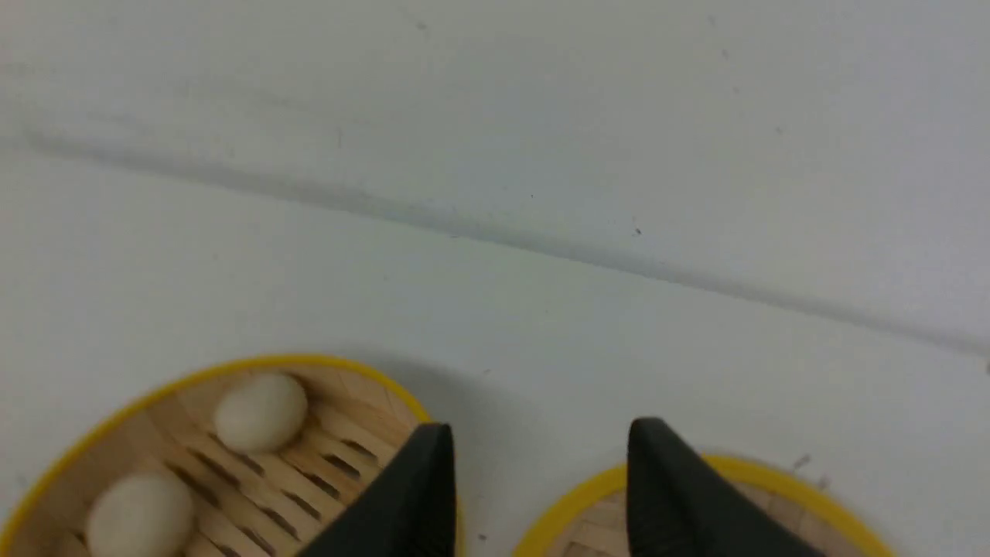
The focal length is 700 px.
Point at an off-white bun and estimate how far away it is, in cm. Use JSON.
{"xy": [259, 416], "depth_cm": 40.4}
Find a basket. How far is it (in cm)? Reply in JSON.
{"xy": [269, 497], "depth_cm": 39.5}
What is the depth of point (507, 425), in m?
0.462
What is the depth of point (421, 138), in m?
0.567
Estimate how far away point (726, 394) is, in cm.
47.0
